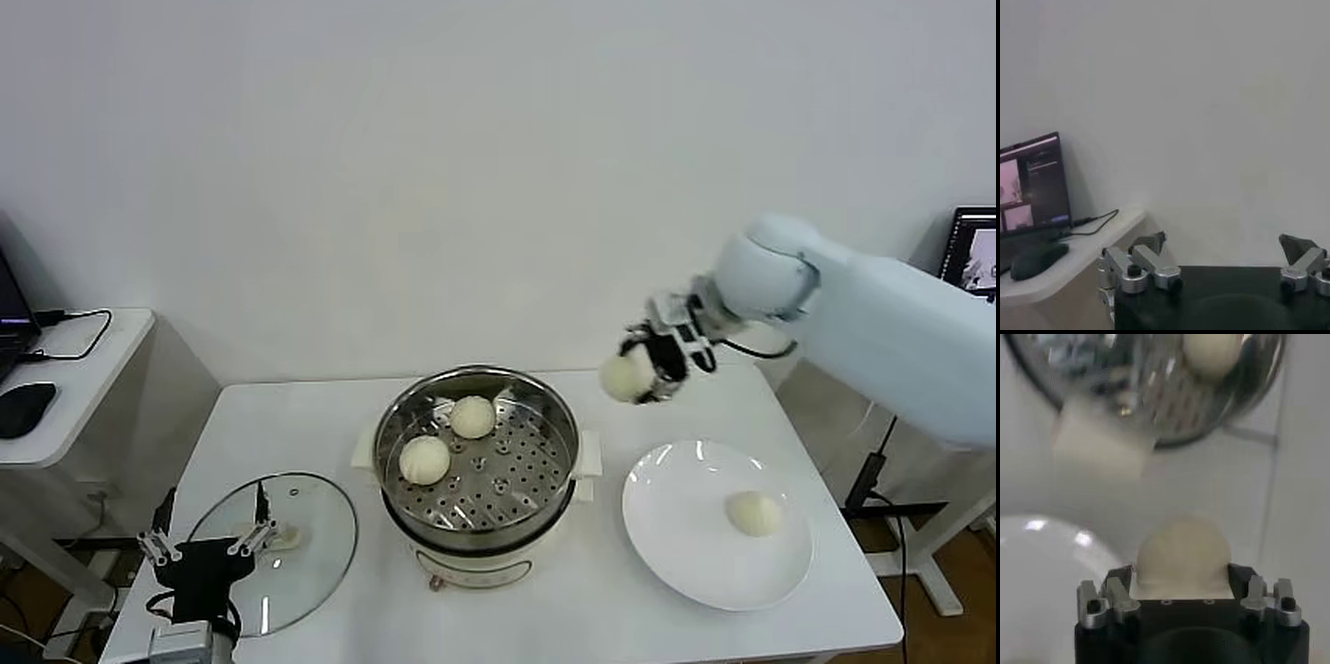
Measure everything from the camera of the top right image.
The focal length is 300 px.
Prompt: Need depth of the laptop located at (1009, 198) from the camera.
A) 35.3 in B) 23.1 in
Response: A

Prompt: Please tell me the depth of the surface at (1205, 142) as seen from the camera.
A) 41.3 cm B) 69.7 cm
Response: B

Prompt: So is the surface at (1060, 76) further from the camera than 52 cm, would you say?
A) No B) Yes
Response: B

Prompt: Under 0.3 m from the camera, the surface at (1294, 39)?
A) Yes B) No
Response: B

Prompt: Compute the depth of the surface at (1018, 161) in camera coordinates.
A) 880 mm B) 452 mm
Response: A

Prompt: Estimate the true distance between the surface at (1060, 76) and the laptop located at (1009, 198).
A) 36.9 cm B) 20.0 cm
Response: A

